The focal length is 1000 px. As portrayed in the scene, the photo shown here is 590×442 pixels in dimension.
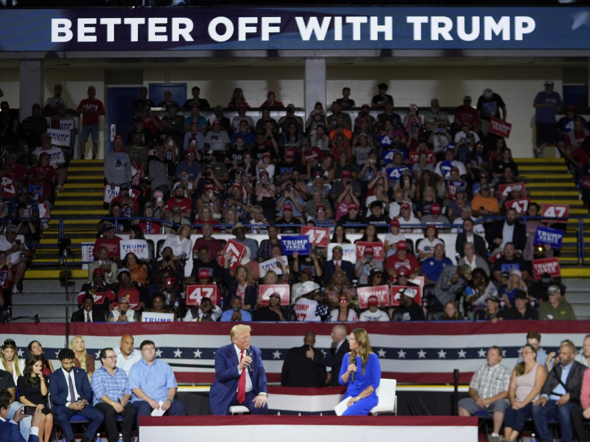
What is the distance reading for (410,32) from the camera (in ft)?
69.9

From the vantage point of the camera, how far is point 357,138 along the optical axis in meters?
21.2

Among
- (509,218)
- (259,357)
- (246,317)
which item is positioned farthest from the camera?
(509,218)

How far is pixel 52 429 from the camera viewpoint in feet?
42.1

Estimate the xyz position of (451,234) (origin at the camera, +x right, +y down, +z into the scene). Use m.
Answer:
(2.90, 0.25, 18.66)

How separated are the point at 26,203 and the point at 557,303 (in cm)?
1034

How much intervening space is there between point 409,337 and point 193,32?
9671 mm

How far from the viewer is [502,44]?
69.8 feet

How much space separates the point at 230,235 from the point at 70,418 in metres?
6.40

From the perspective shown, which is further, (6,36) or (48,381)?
(6,36)

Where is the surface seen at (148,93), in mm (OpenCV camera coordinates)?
(-3703, -3230, 25334)

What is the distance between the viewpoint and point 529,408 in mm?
12834

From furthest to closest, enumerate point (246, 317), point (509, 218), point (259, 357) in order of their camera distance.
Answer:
point (509, 218)
point (246, 317)
point (259, 357)

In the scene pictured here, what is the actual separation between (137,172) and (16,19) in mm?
4534

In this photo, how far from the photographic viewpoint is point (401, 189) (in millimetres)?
19421

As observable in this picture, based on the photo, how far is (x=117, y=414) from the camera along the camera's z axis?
13101mm

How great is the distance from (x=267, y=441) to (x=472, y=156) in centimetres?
1185

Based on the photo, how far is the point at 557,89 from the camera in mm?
26127

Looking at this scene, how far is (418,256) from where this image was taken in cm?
1783

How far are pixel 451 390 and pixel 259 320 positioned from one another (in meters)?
3.56

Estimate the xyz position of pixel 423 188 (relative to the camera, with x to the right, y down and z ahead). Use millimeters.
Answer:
(2547, -641, 19878)

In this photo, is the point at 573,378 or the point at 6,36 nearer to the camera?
the point at 573,378

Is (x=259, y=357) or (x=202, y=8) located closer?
(x=259, y=357)
